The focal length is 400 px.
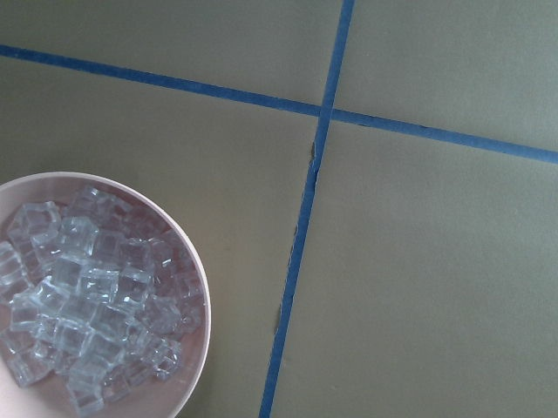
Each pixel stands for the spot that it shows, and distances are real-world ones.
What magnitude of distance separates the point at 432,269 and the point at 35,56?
415 millimetres

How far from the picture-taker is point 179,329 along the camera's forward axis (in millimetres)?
319

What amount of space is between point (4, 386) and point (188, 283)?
0.528 ft

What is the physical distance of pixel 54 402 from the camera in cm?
32.0

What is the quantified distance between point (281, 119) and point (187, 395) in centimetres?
23.7

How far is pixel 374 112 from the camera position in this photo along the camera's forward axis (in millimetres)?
366

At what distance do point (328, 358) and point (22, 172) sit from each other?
33.0cm

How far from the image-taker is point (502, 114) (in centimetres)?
36.5

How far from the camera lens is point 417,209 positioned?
1.203ft

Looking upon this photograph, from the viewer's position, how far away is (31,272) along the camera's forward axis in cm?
31.5

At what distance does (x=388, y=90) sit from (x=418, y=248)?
0.147 meters

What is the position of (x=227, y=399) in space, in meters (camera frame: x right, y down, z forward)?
(-0.048, 0.177, 0.371)

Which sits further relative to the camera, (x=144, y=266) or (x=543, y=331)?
(x=543, y=331)

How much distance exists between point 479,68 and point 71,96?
0.374 meters

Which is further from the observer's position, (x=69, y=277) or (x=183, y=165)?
(x=183, y=165)

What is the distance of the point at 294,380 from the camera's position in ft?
1.214

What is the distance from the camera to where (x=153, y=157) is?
14.55 inches

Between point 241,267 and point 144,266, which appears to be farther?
point 241,267

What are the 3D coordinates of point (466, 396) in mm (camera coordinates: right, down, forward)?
(170, 173, 368)

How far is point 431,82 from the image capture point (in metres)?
0.365

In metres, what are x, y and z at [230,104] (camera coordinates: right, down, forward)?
(-0.045, -0.095, 0.368)
